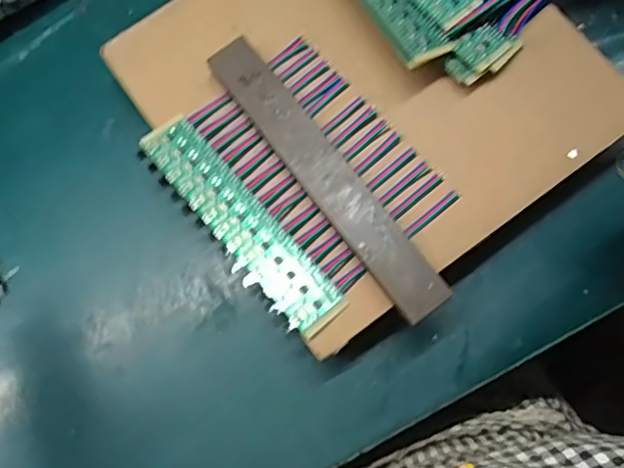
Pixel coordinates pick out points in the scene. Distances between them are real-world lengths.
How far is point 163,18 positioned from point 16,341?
24.0cm

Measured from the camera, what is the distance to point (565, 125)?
15.22 inches

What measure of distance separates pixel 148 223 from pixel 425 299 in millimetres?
198

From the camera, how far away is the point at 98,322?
0.411 meters

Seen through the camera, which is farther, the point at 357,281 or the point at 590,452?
the point at 357,281

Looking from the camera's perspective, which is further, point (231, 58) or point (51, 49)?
point (51, 49)

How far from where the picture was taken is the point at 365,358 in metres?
0.393

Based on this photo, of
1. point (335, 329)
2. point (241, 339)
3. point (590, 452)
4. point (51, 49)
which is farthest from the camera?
point (51, 49)

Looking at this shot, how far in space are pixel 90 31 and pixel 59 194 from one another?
0.128m

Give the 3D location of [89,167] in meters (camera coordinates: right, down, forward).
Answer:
(-0.157, -0.047, 0.431)

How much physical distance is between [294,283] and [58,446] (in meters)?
0.189

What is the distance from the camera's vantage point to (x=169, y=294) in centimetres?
41.1

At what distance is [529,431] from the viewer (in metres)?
0.425

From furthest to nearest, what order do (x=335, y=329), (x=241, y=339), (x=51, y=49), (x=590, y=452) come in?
(x=51, y=49) > (x=241, y=339) > (x=335, y=329) > (x=590, y=452)

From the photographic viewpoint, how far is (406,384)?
0.389 m

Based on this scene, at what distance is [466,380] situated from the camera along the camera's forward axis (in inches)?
15.32

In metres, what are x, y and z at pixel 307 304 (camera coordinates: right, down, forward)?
(-0.003, 0.042, 0.363)

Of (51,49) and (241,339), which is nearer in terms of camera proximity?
(241,339)

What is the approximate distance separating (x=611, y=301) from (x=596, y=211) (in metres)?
0.062

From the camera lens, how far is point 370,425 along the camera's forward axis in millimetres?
383

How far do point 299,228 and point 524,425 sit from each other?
21.8cm

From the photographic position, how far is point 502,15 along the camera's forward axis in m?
0.390

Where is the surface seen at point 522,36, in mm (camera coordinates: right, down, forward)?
(138, -129, 398)
